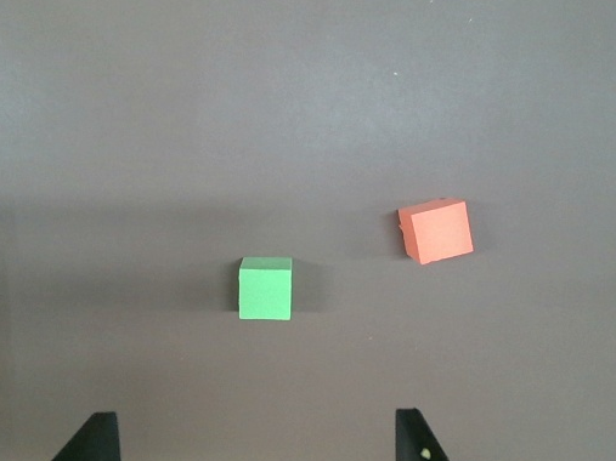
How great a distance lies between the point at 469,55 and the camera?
55.3 centimetres

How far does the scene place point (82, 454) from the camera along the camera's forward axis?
0.385ft

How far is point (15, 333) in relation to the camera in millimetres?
582

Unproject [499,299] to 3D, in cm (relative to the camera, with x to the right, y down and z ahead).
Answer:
(24.4, 8.8, 60.5)

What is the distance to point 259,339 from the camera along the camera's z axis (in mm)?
600

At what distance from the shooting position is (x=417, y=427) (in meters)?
0.132

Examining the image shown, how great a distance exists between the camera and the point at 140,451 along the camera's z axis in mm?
618

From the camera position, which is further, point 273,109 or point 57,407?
point 57,407

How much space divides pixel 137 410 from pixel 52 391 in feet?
0.376

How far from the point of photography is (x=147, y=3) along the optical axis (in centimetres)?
52.6

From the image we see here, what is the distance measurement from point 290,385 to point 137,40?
461 mm

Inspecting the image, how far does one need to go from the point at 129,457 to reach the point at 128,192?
36.3 cm

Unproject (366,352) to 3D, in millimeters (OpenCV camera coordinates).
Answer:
(75, 159, 609)

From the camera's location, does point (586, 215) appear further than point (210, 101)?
Yes

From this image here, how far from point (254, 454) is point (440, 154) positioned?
1.515 feet

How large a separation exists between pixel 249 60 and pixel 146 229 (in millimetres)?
236

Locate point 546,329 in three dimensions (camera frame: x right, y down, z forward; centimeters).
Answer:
(30.9, 12.9, 61.5)

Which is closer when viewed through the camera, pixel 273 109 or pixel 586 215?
pixel 273 109

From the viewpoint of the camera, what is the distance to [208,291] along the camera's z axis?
586mm

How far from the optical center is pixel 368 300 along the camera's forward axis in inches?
23.54

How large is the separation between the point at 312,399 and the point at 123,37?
0.503m
